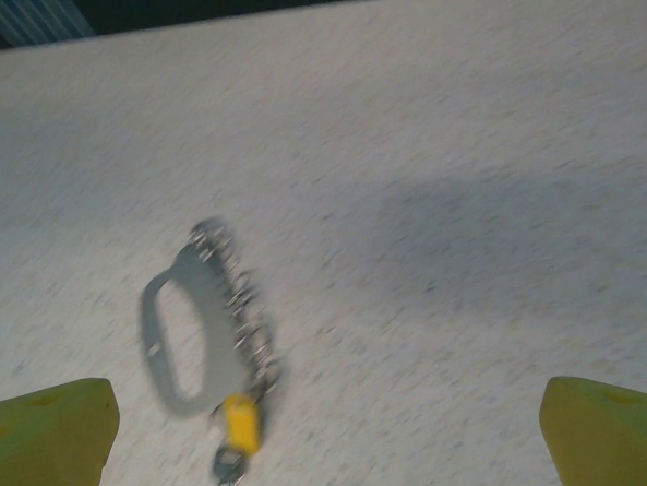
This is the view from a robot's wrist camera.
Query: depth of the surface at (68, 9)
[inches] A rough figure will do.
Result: ~21 in
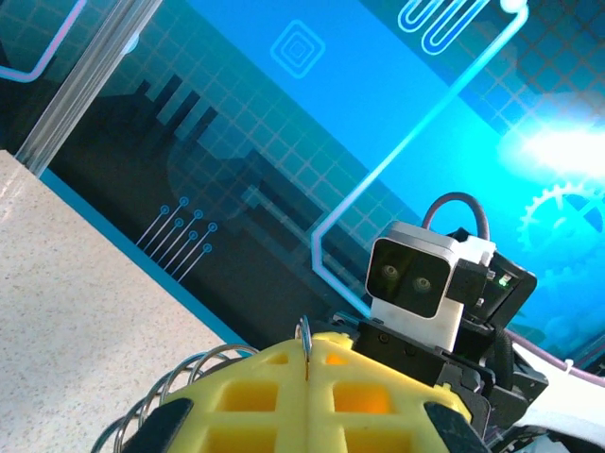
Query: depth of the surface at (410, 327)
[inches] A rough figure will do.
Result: ~8 in
